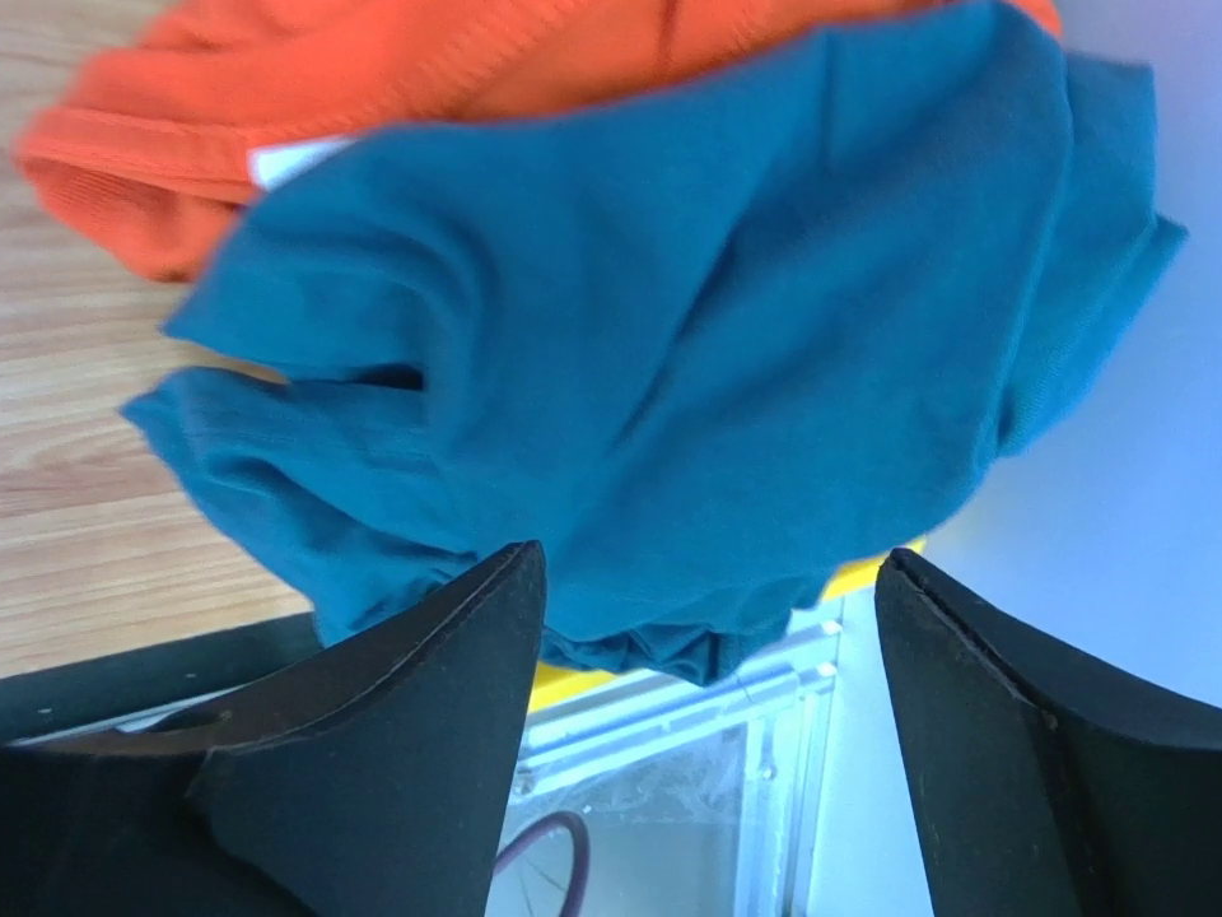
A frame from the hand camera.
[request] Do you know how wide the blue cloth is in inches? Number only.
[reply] 10.6
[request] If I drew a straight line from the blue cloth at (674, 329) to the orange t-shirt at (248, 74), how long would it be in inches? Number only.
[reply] 4.0
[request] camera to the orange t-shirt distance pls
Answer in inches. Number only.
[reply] 6.6
